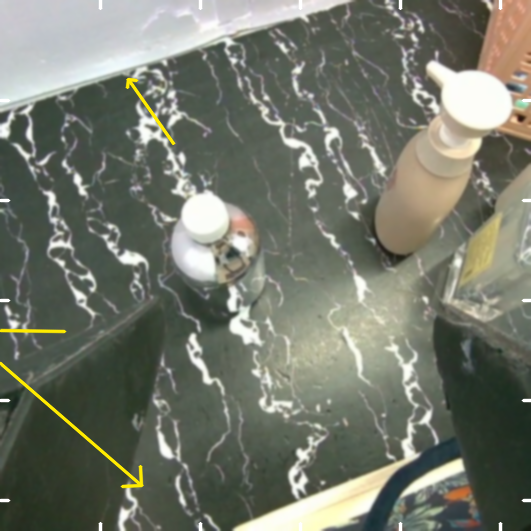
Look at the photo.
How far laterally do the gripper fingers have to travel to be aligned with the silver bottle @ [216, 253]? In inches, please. left: 2.5
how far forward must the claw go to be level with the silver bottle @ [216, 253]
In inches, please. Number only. 5.5
